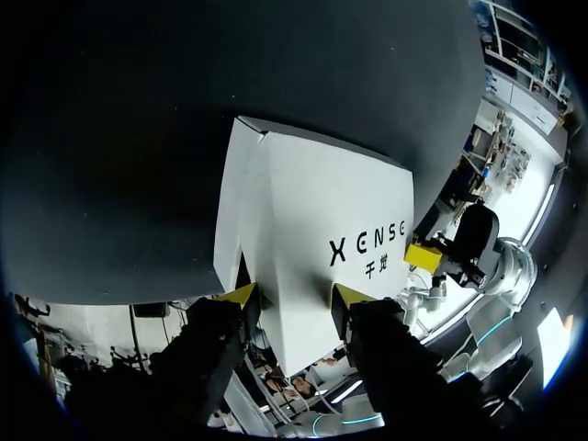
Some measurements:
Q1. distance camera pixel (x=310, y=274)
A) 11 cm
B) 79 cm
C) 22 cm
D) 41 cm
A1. A

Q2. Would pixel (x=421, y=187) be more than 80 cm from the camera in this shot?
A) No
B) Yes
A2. A

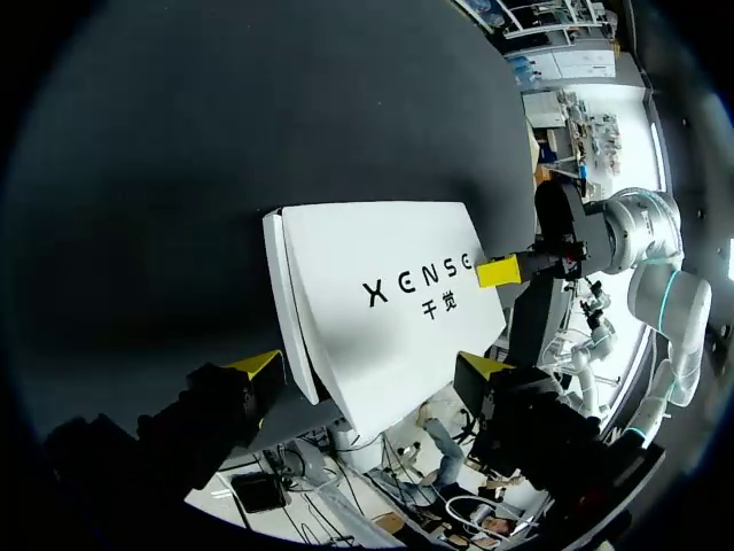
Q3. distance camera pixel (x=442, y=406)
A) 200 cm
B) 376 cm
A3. A

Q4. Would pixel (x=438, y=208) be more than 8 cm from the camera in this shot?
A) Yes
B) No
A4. A

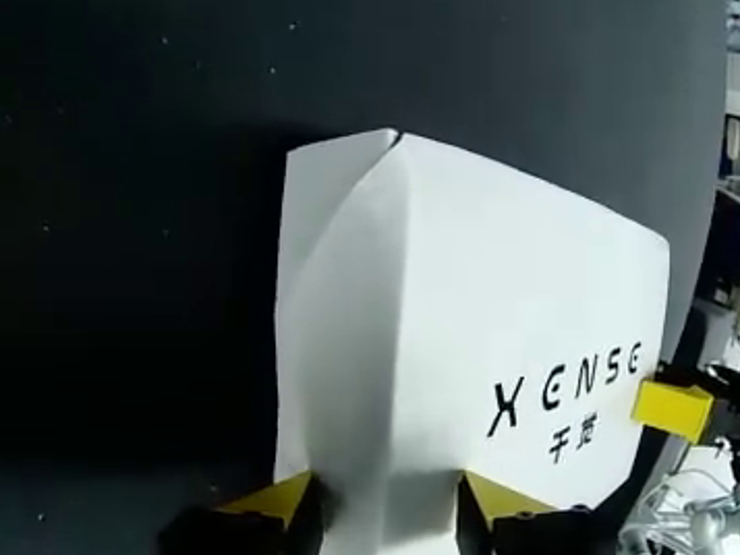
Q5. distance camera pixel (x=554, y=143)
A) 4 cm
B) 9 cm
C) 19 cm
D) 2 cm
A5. C

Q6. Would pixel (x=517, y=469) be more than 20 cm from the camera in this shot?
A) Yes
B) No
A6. B

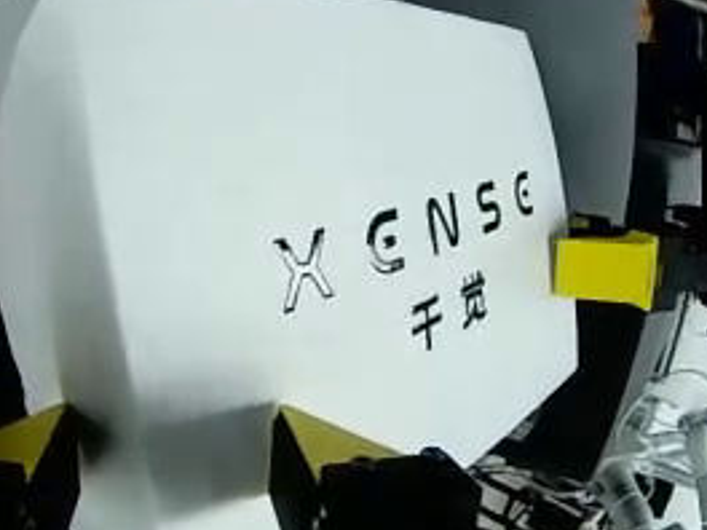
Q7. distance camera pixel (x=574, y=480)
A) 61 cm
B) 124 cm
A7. B

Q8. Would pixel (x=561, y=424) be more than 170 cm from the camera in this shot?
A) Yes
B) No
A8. B

